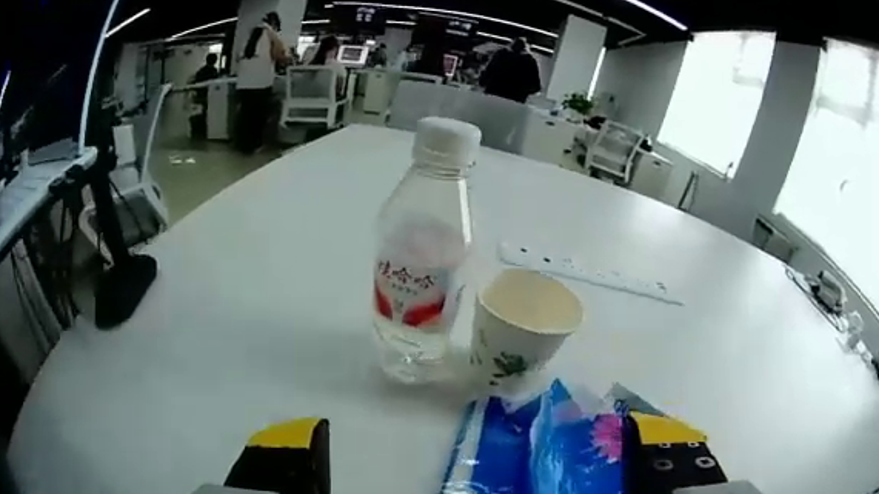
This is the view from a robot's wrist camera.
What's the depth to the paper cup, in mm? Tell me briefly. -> Approximately 228 millimeters.
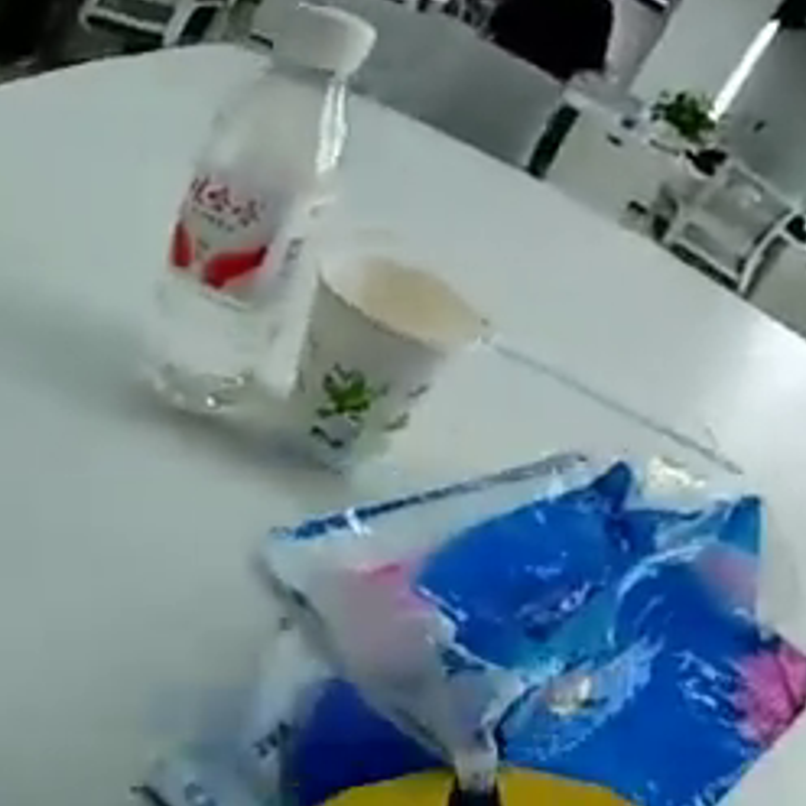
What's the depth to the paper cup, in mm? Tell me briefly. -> Approximately 253 millimeters.
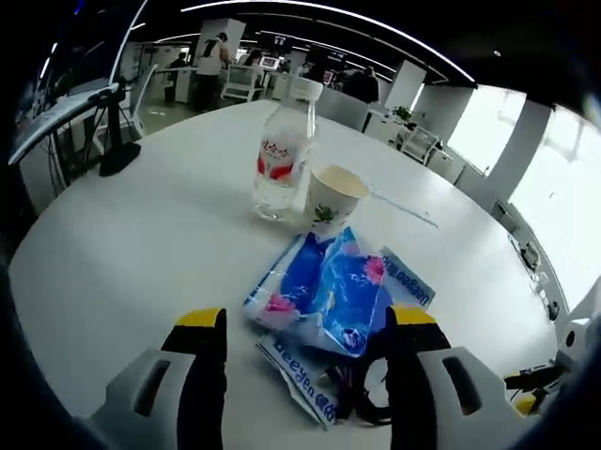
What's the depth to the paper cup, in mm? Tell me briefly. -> Approximately 207 millimeters.
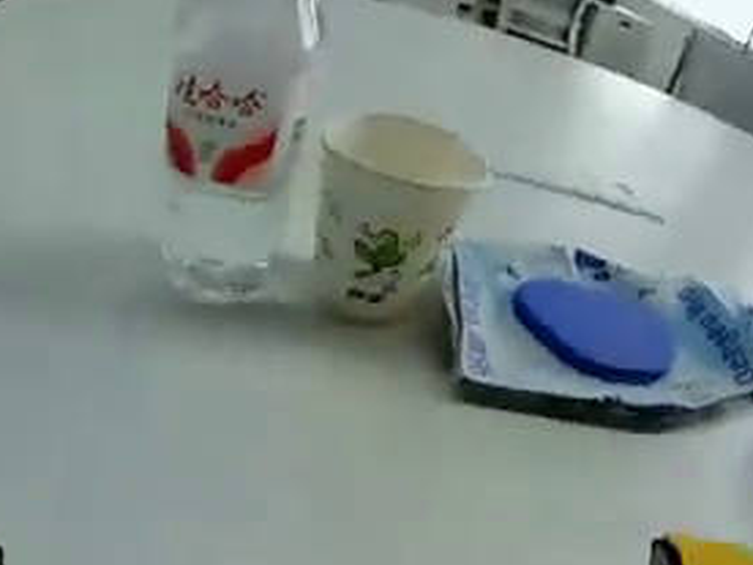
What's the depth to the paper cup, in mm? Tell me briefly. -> Approximately 214 millimeters.
